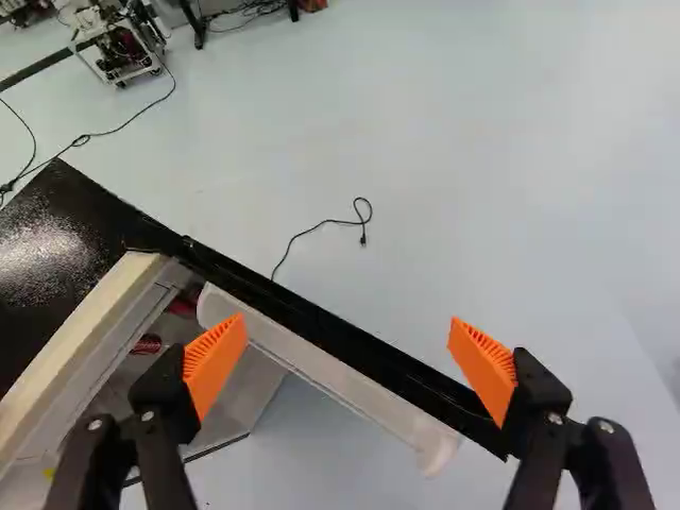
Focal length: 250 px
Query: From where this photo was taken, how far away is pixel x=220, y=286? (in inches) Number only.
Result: 13.4
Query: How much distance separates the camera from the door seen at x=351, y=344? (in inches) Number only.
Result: 11.0
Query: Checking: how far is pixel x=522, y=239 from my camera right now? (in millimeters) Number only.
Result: 1151
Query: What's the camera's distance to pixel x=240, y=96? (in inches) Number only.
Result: 73.0
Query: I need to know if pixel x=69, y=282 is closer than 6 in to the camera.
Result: no
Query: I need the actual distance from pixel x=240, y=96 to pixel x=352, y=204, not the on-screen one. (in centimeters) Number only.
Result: 135.5
